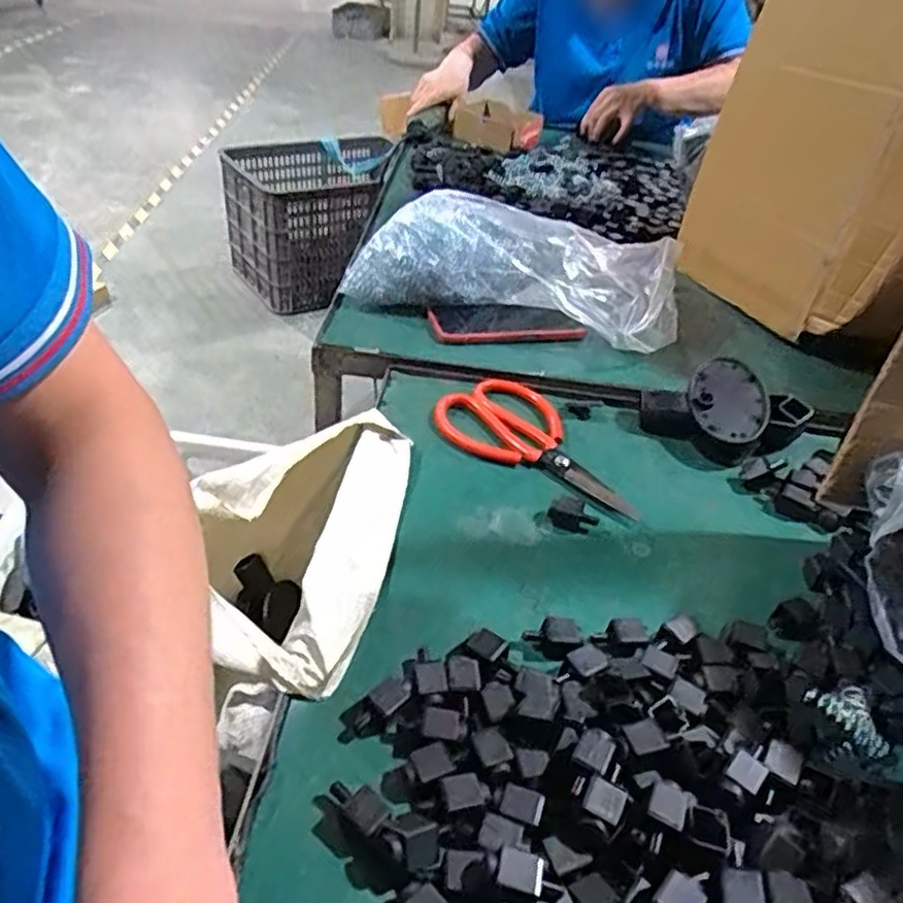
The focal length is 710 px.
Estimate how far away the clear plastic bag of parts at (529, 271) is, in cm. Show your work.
Opposite edges: (355, 256), (678, 312)
Physical size ≈ 35.6 cm
Apparent size = √((678 − 355)² + (312 − 256)²) = 328 px
Depth = focal length × physical size ÷ apparent size = 710 × 35.6 ÷ 328 = 77.1 cm
